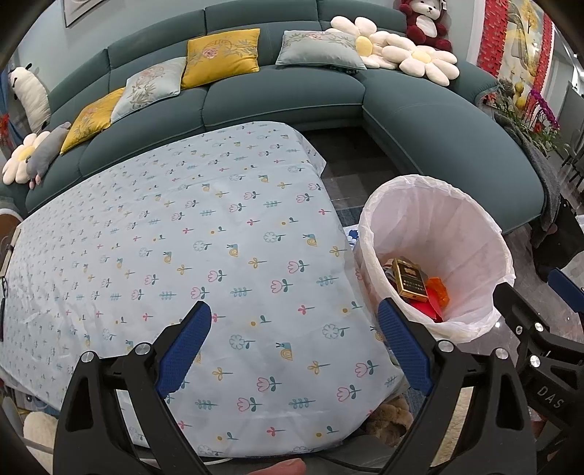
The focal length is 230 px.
In the comparison between the spot at (473, 151) and the spot at (216, 92), the closer to the camera is the spot at (473, 151).
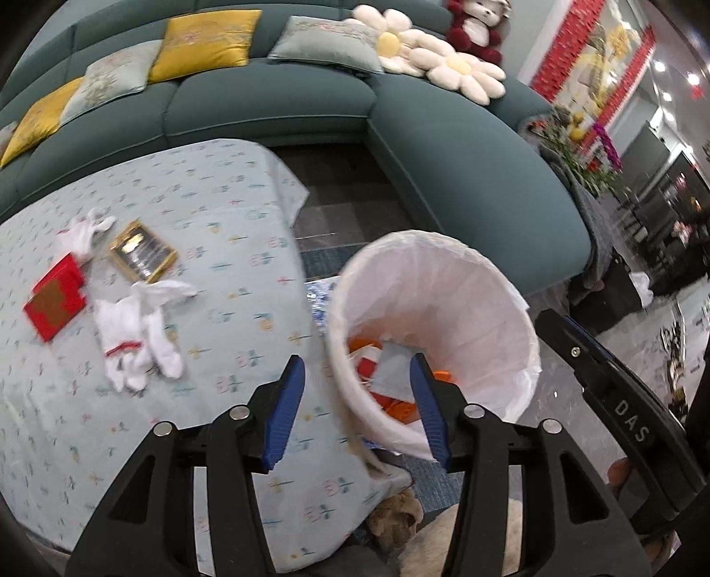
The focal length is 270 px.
In the comparison between the spot at (459, 116) and the spot at (389, 472), the closer to the camera is the spot at (389, 472).
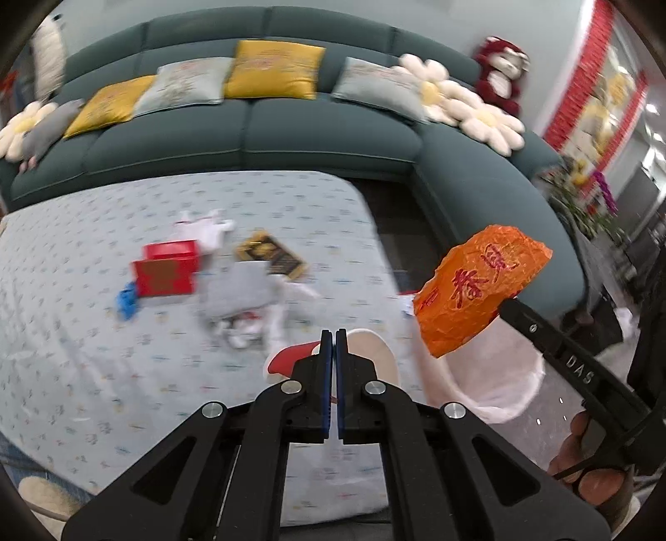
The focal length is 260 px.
In the comparison between the spot at (549, 288) and the spot at (533, 385), the closer to the camera is the spot at (533, 385).
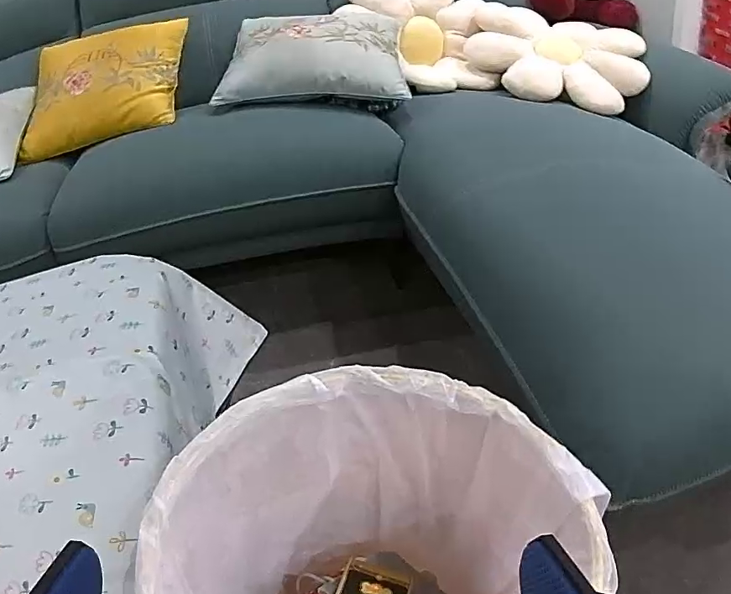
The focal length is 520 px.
In the comparison between the spot at (184, 592) and the spot at (369, 409), the closer to the camera is the spot at (184, 592).
